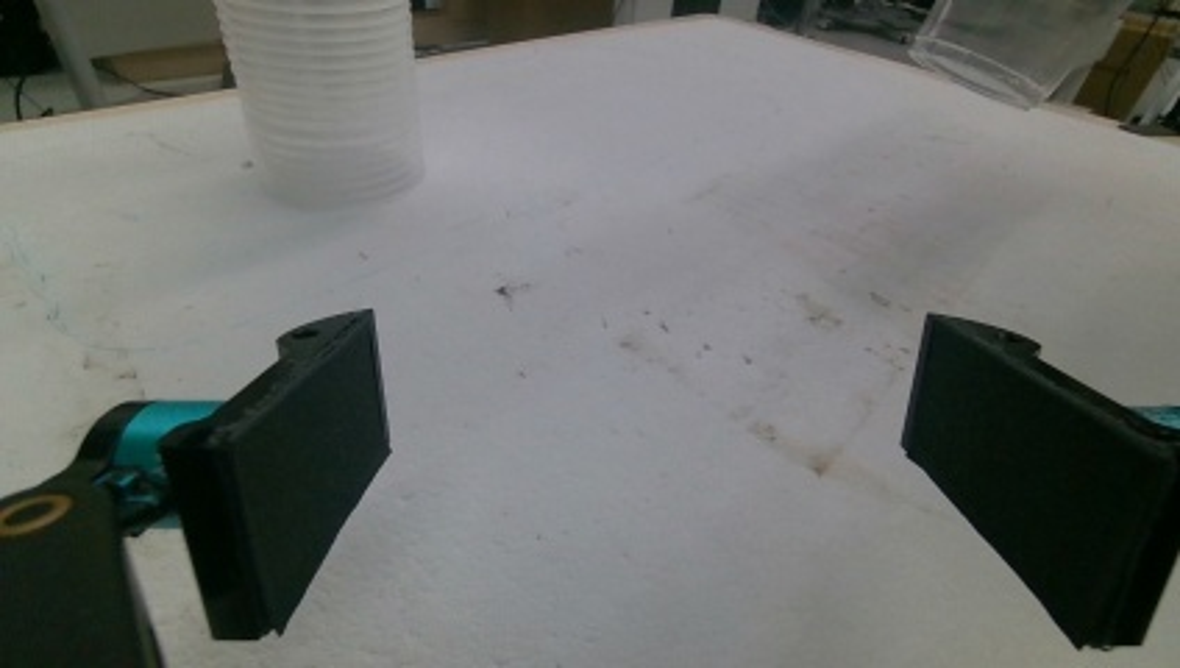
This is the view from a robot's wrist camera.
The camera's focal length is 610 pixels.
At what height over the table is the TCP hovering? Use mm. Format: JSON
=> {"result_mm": 55}
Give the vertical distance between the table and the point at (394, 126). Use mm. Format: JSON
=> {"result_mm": 31}
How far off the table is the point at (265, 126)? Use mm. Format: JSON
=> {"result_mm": 33}
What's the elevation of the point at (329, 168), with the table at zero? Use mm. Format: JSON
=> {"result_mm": 19}
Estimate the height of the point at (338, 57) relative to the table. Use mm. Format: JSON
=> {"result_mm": 61}
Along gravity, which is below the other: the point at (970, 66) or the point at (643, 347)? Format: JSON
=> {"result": "point at (643, 347)"}
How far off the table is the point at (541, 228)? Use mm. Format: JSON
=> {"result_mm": 0}
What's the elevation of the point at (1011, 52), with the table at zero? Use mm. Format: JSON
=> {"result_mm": 88}
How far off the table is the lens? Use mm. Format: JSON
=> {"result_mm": 131}
